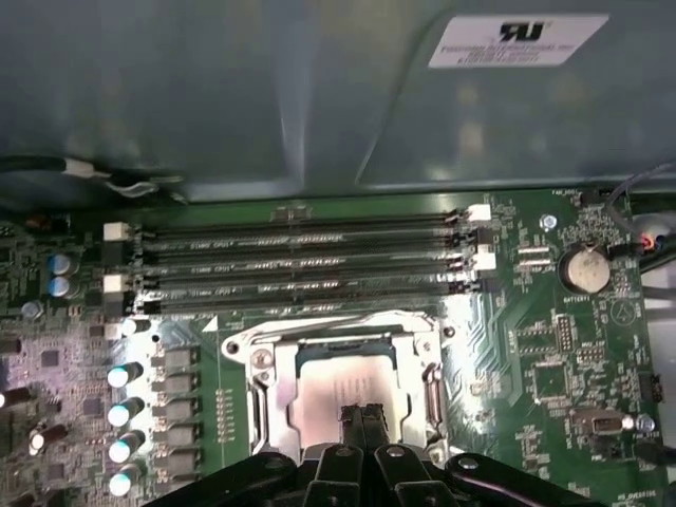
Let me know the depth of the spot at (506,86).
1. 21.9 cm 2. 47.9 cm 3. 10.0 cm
3
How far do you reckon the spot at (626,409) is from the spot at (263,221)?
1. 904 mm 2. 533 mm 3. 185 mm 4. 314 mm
3
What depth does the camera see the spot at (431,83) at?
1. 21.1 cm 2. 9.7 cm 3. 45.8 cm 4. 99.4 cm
2
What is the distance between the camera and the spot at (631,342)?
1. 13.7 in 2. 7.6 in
2
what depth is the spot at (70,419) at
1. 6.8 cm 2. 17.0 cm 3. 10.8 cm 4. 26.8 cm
2
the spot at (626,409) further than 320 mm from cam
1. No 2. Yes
1
